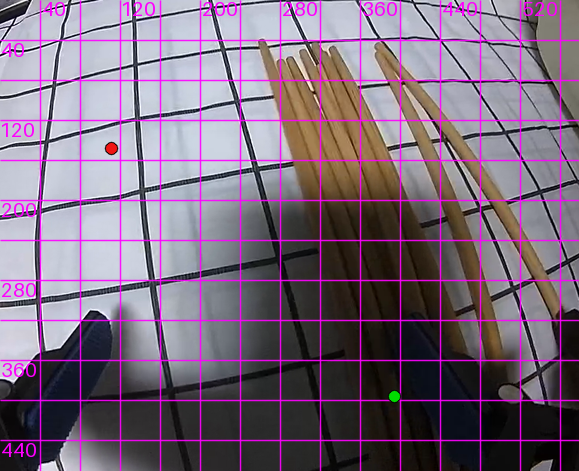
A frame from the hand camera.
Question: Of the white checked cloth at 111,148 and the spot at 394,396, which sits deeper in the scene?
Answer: That would be the white checked cloth at 111,148.

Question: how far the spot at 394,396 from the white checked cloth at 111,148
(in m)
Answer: Looks like 0.151 meters.

